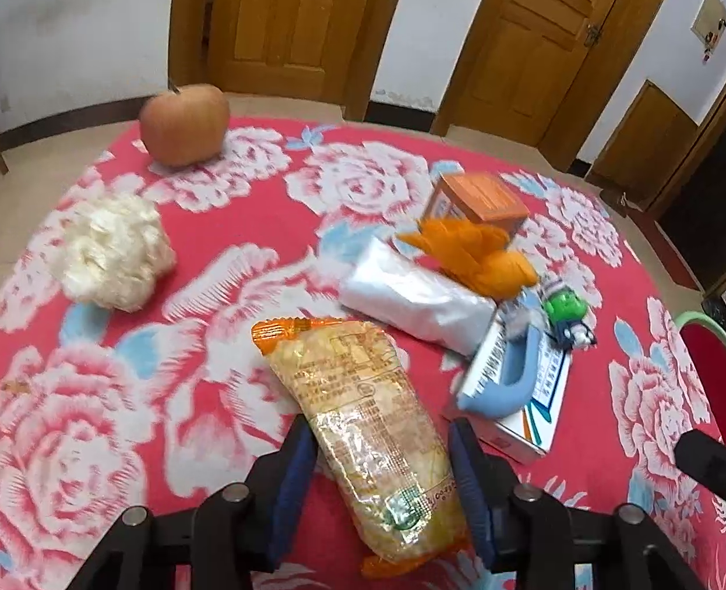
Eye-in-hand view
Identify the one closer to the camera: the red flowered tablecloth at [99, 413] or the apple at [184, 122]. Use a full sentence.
Between the red flowered tablecloth at [99, 413] and the apple at [184, 122], the lens is nearest to the red flowered tablecloth.

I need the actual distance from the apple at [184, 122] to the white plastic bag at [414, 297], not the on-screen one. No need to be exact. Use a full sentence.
The 3D distance between the apple at [184, 122] and the white plastic bag at [414, 297] comes to 8 in.

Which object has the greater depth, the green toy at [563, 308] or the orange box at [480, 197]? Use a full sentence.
Of the pair the green toy at [563, 308] and the orange box at [480, 197], the one farther out is the orange box.

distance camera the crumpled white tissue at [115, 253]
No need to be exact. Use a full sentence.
From the viewpoint of this photo, the crumpled white tissue at [115, 253] is 5 in away.

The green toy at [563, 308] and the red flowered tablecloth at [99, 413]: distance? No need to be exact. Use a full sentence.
Taking depth into account, the green toy at [563, 308] and the red flowered tablecloth at [99, 413] are 9 in apart.

